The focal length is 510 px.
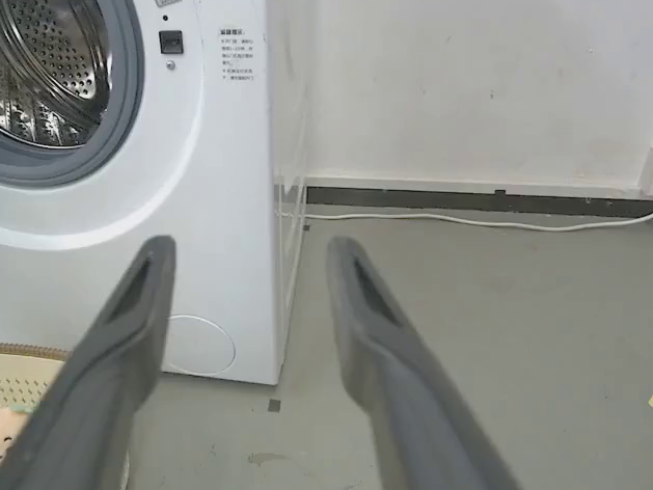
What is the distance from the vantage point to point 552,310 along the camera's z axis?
0.901m

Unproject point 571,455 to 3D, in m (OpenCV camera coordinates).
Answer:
(0.294, 0.255, 0.682)

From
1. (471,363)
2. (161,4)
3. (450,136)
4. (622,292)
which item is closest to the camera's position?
(161,4)

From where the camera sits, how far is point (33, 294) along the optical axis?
0.634m

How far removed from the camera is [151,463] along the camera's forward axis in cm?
62.2

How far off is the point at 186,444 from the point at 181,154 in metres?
0.379

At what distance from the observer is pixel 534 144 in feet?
3.476

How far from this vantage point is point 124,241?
572 mm

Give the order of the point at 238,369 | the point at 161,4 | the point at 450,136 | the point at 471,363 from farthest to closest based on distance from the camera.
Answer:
the point at 450,136, the point at 471,363, the point at 238,369, the point at 161,4

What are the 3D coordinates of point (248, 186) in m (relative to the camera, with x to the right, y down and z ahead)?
(-0.081, -0.062, 0.522)

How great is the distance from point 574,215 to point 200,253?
33.56 inches

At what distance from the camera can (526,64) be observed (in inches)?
38.27

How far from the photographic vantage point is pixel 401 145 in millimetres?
1071

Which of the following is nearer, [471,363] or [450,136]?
[471,363]

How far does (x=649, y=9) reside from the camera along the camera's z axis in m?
0.914

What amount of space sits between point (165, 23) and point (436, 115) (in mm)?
685

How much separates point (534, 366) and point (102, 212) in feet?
2.104

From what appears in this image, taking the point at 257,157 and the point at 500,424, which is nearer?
the point at 257,157

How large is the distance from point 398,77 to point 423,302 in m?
0.427

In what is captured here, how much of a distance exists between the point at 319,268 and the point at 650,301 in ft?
1.786

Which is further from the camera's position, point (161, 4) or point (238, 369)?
point (238, 369)

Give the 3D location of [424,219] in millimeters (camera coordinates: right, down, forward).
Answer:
(200, -56, 1125)

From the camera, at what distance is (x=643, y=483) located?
2.153 ft
